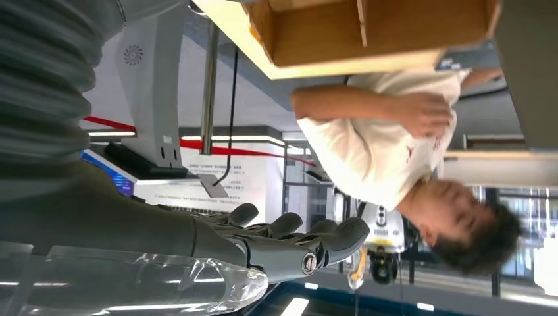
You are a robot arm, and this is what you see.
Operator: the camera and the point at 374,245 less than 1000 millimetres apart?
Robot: No.
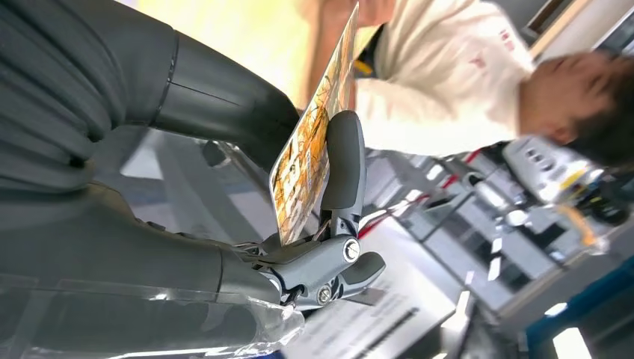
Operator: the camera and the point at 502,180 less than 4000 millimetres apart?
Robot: Yes.
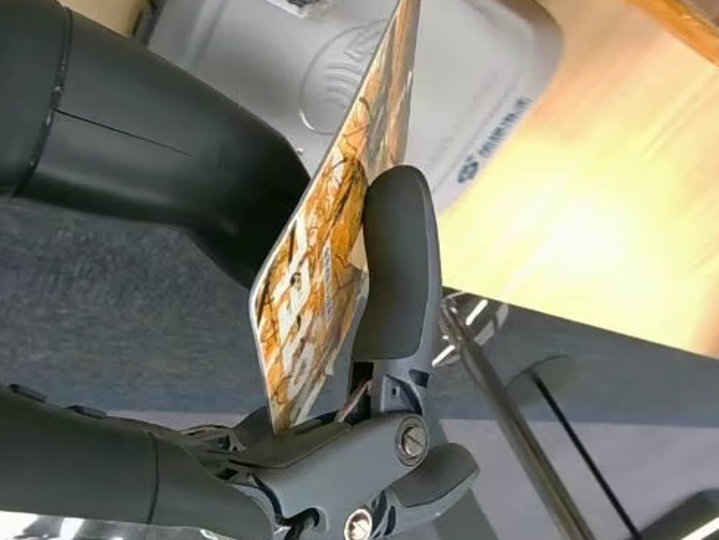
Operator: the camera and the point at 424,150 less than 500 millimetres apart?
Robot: Yes.
